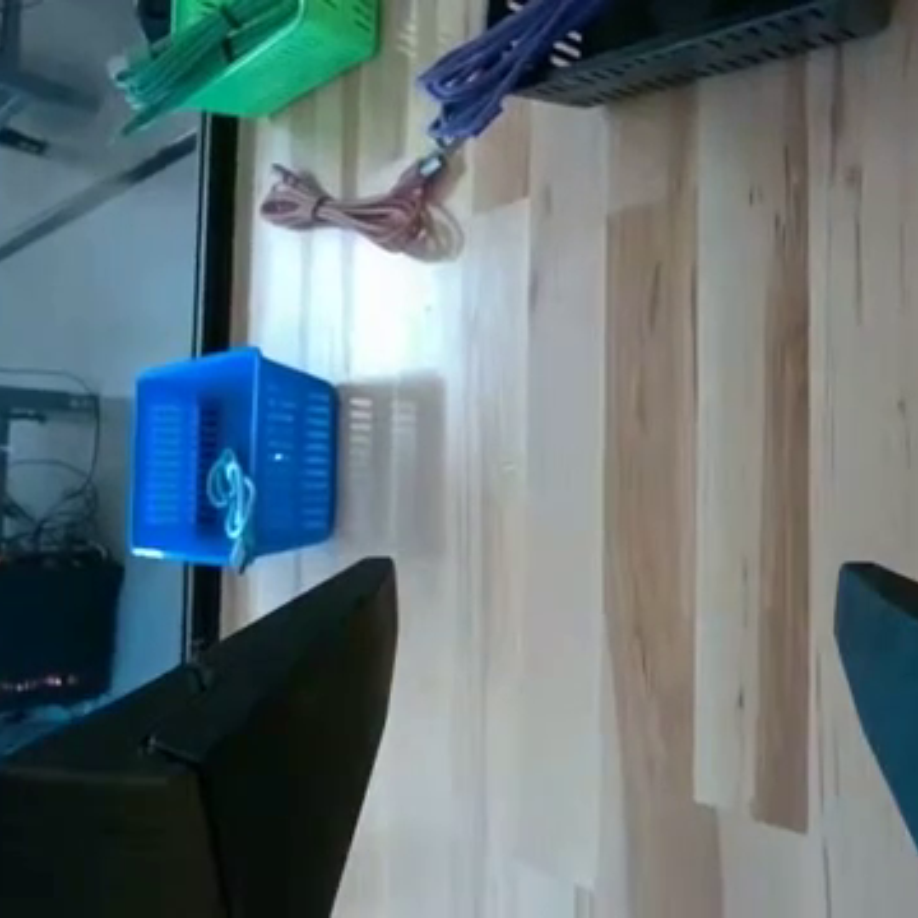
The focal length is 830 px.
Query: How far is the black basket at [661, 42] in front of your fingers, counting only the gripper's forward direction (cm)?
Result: 22.0 cm
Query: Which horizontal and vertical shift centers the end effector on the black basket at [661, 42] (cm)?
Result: right: 3.1 cm; up: 9.6 cm
